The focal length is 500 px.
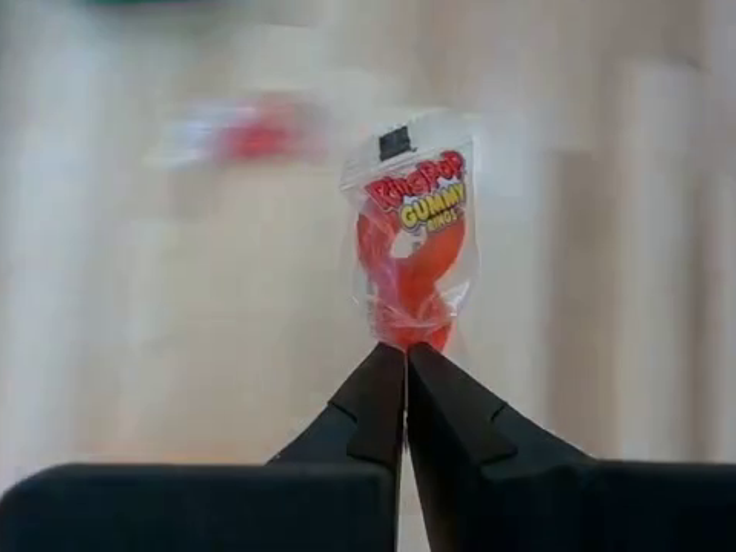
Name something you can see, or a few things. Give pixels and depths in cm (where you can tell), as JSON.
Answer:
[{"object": "clear packet", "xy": [404, 328]}, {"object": "red gummy candy packet", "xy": [414, 230], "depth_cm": 10.8}]

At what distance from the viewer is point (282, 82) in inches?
10.16

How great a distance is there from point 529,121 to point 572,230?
0.196 ft

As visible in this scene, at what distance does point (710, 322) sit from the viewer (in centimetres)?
24.5

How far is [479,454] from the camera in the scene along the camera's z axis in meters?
0.060

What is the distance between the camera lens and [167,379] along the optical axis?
24.7cm

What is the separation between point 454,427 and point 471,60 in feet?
0.770

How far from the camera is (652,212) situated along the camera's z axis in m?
0.249

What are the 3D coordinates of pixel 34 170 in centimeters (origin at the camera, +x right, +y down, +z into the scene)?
(-17.5, -5.5, 25.6)

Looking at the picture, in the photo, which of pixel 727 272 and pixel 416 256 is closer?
pixel 416 256

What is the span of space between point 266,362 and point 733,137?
0.859 ft

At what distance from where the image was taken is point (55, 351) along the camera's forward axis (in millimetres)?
249

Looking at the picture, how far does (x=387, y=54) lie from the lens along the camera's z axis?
258mm

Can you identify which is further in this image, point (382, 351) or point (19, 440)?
point (19, 440)

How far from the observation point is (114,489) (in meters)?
0.034

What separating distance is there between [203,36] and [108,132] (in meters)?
0.071

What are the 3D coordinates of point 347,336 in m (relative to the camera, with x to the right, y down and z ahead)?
(-0.010, 0.030, 0.247)
